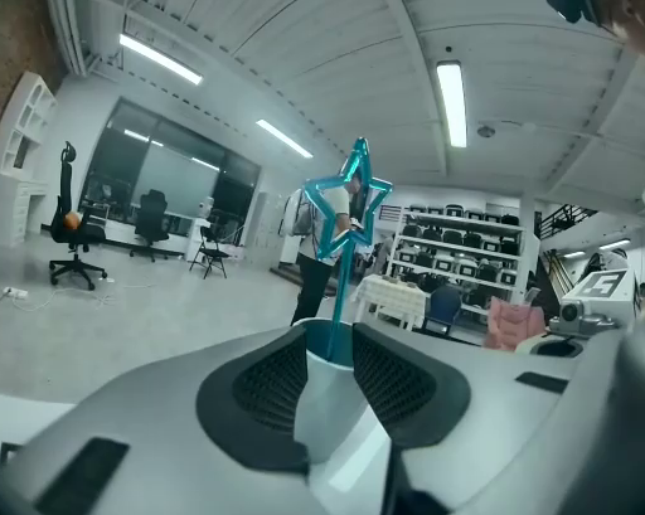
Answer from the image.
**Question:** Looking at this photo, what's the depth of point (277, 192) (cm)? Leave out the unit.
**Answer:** 510.0

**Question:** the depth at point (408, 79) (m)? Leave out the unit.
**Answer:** 1.424

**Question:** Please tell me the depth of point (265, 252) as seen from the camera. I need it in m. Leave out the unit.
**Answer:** 4.654

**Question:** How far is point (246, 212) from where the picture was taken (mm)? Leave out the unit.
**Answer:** 4672

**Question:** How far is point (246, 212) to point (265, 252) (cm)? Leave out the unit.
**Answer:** 118.2

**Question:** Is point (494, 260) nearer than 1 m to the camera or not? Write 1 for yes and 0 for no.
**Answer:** 0

